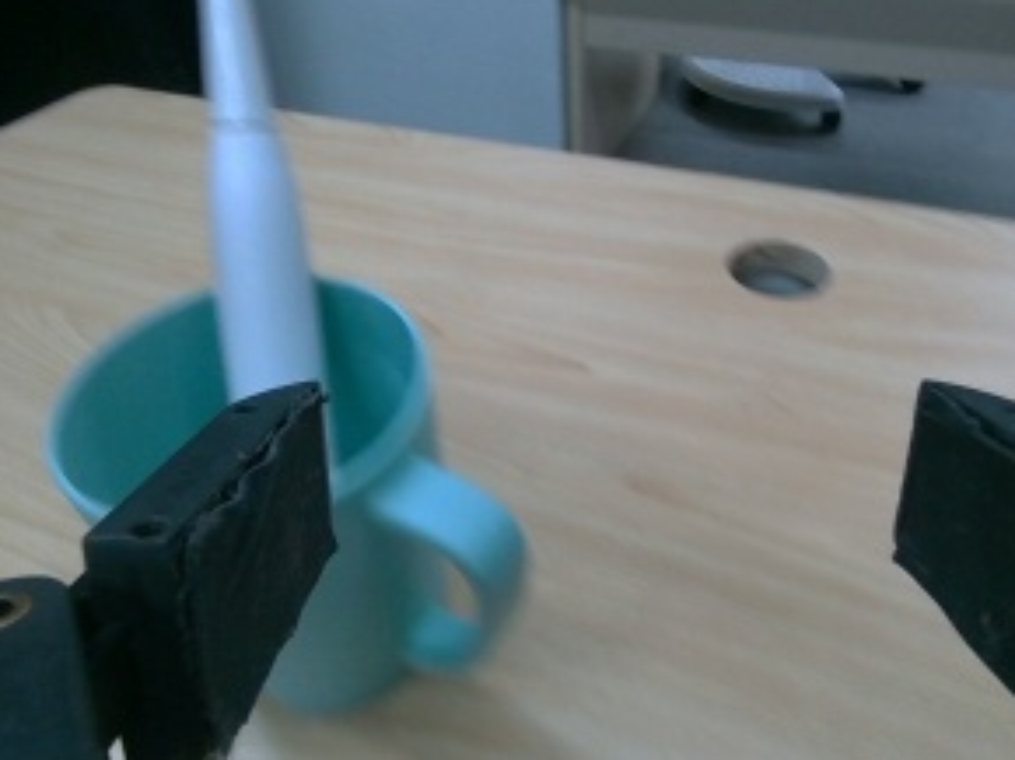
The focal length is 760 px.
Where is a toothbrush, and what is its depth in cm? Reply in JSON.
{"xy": [253, 218], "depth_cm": 18.5}
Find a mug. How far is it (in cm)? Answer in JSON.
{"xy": [362, 607], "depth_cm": 18.8}
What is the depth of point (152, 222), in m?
0.438
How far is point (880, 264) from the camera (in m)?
0.379
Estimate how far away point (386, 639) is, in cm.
20.4
